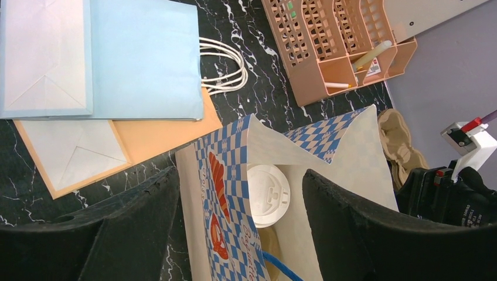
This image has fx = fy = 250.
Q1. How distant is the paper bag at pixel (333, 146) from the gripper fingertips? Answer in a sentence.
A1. Distance is 9 centimeters.

